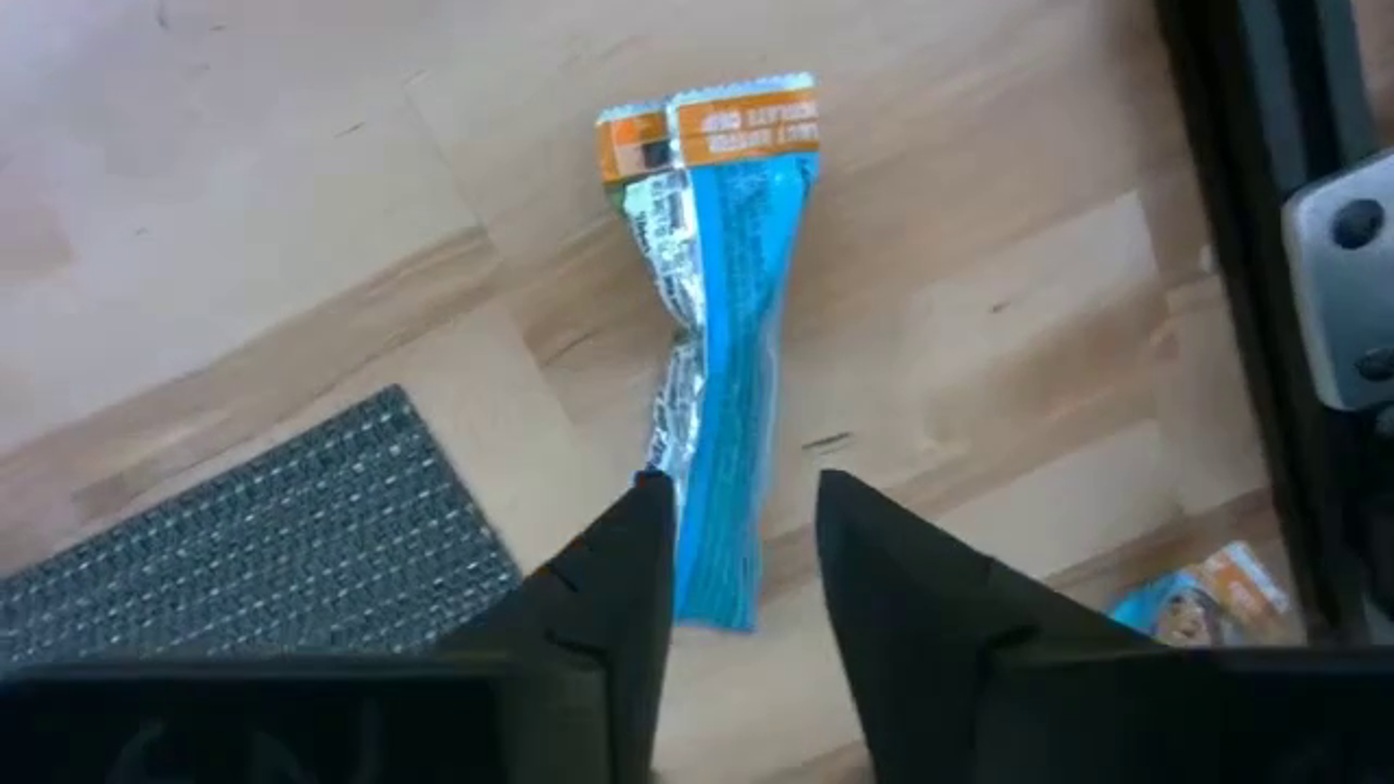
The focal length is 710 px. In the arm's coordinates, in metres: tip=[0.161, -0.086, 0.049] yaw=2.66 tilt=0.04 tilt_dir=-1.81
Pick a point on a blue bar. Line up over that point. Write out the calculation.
Blue bar: pixel (719, 373)
Where the gripper would land: (749, 431)
Gap right in the image ≈ -0.006 m
Gap up in the image ≈ 0.012 m
Image right, in the arm's axes = (cos(yaw), sin(yaw)) = (cos(2.66), sin(2.66)) = (-0.886, 0.463)
Image up, in the arm's axes = (-sin(yaw), cos(yaw)) = (-0.463, -0.886)
Move = gap right × image right + gap up × image up = -0.006 × (-0.886, 0.463) + 0.012 × (-0.463, -0.886) = (0.000, -0.013) m
Target = tip + move = (0.161, -0.086) + (0.000, -0.013) = (0.161, -0.099) m
Length of the move = √(0.000² + (-0.013)²) = 0.013 m
Lined up already (within 0.02 m)? 0.013 < 0.02, so yes
